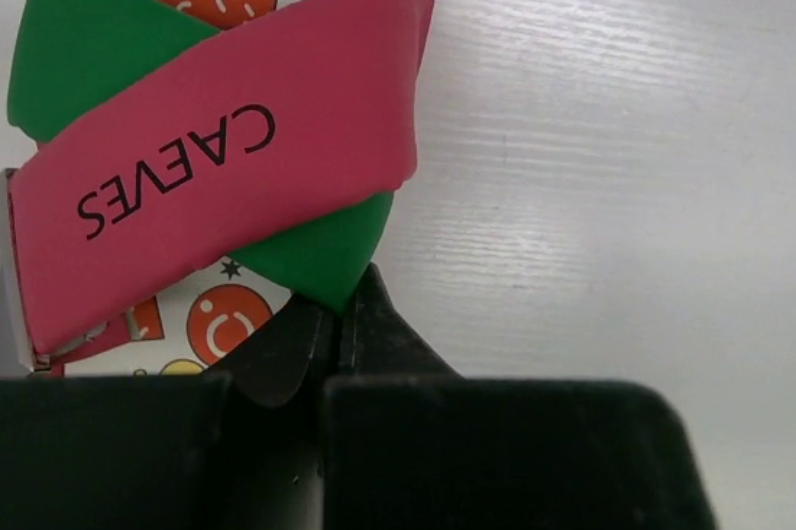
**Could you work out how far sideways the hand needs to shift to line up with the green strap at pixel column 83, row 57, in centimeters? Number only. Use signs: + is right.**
-6.1

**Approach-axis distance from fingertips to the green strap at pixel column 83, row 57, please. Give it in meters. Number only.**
0.029

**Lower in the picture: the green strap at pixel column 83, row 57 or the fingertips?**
the fingertips

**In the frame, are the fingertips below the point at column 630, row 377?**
no

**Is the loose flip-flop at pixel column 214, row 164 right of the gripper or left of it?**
left

